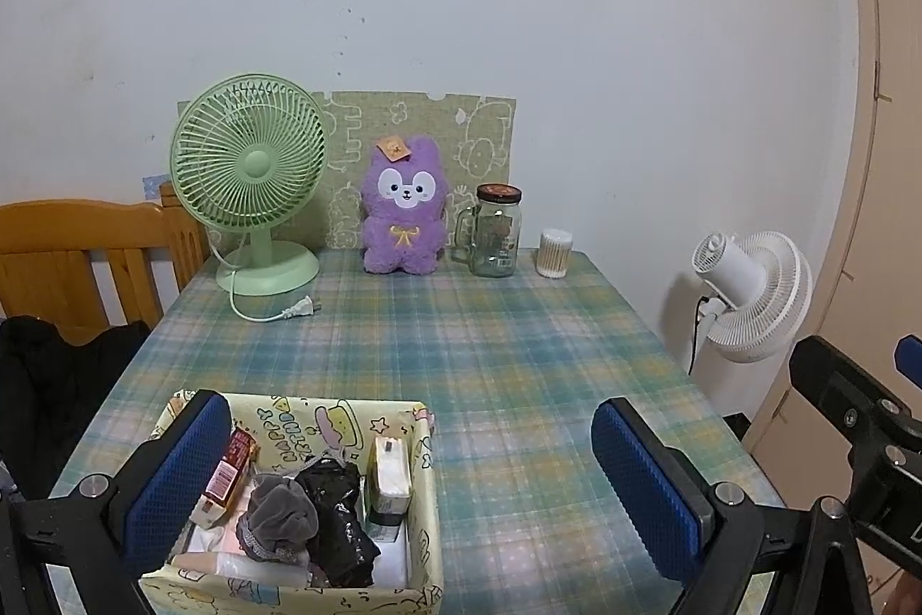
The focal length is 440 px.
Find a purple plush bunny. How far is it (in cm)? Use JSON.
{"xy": [405, 194], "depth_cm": 67.6}
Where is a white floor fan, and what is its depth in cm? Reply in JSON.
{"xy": [759, 277], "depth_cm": 65.9}
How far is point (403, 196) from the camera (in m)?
0.674
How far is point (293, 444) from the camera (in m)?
0.311
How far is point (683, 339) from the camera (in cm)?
95.5
